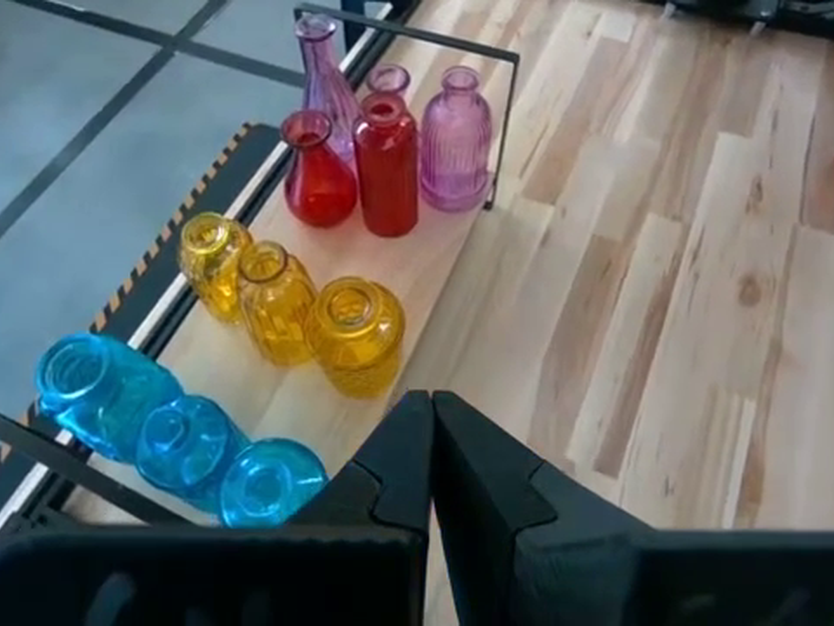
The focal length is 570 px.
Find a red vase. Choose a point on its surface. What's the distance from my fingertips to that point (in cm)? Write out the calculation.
Where the fingertips would meet: pixel (436, 416), depth ≈ 11.0 cm
Red vase: pixel (320, 185), depth ≈ 49.1 cm
Forward = object depth − fingertip depth = 49.1 − 11.0 = 38.1 cm
Right of the fingertips ≈ -6.5 cm
Down from the fingertips ≈ -13.4 cm
Total distance = √(forward² + right² + down²) = √(38.1² + (-6.5)² + (-13.4)²) = 40.9 cm
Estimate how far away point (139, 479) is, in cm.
42.3
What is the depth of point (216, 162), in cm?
179.8
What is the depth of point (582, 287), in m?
0.537
